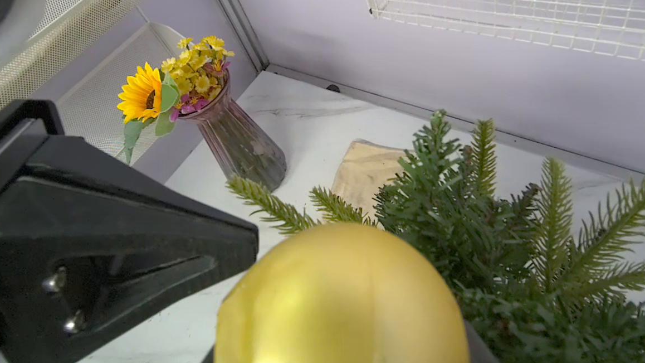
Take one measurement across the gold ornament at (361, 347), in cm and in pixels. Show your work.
True size ≈ 5.1 cm
Edge pixels: (215, 347), (468, 347)
Apparent size = 468 - 215 = 253 px
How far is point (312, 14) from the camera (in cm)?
68.9
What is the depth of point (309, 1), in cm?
66.6
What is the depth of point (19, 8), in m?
0.093
